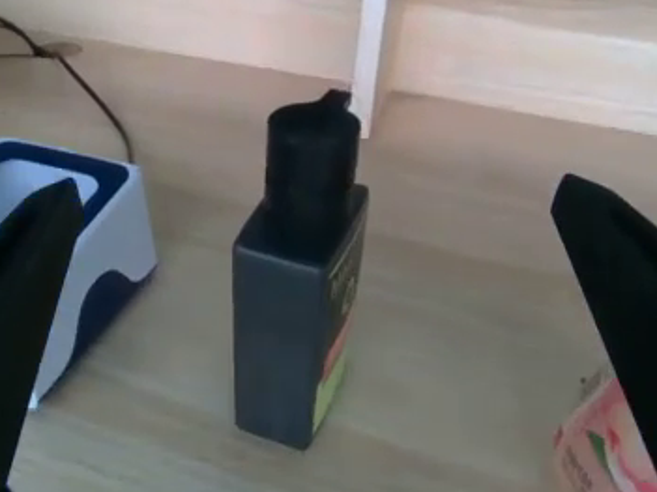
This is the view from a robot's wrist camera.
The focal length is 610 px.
Next, the distance between the spot at [554, 12] and the dark pump bottle at [302, 324]. A rough figure will do. 0.38 metres
Which one is farther, camera-wise: the dark pump bottle at [302, 324] or the spot at [569, 292]? The spot at [569, 292]
If you measured from the camera, would the spot at [650, 189] or the spot at [313, 86] be closer? The spot at [650, 189]
what is distance between the spot at [650, 189] and the spot at [569, 292]
A rough figure will do. 0.14 metres
The spot at [627, 451] — depth? A rough figure will do. 0.20 metres
please estimate depth for the spot at [81, 107]
A rough figure will do. 0.50 metres
Based on this photo, what's the distance between the spot at [176, 455] and the spot at [313, 86]? A rough figure will do. 0.37 metres
How much farther away does the spot at [554, 12] sit than the spot at [176, 455]? A rough figure will do. 0.22 metres
